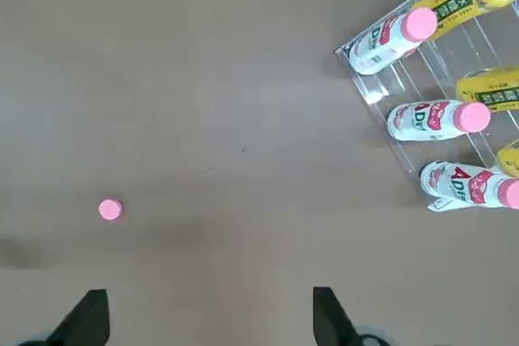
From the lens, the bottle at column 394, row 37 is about 46.1 centimetres away.
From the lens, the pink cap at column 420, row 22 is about 43.1 centimetres away.
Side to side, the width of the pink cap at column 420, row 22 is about 4.1 centimetres.
